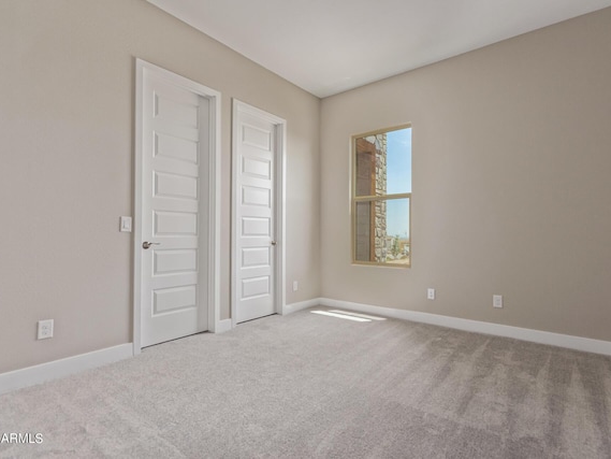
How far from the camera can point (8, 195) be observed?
2.16m

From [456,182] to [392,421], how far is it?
2.67 metres

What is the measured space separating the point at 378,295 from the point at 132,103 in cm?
334

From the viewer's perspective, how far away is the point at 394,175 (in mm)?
4152

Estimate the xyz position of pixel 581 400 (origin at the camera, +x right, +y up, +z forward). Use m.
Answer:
(1.68, -1.04, 1.99)

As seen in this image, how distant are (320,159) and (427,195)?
1696mm

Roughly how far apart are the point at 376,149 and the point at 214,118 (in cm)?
208

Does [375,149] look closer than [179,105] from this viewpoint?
No

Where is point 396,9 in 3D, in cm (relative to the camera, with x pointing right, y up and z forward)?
(80, 192, 288)

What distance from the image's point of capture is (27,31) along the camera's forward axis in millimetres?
2235

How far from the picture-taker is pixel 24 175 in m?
2.22

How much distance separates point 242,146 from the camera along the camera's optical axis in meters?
3.80

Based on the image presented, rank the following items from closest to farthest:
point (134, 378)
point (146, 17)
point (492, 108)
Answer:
1. point (134, 378)
2. point (146, 17)
3. point (492, 108)

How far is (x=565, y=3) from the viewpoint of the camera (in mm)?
2760

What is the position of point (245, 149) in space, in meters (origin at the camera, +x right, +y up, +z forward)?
(-0.69, 0.92, 3.84)

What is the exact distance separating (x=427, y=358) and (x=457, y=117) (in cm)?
253

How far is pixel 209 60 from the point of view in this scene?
3.38m

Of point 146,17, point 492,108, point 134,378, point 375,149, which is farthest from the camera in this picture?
point 375,149

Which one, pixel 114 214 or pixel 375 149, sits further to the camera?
pixel 375 149

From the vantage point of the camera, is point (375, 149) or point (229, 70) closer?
point (229, 70)

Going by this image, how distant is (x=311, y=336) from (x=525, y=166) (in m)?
2.66

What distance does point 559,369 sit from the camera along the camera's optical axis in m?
2.46

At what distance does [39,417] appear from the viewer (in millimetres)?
1827
